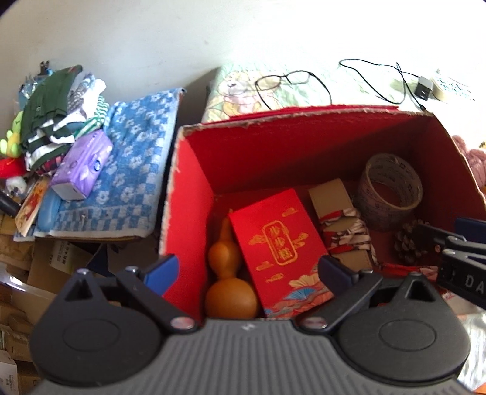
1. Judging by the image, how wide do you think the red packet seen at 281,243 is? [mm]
Something like 79 mm.
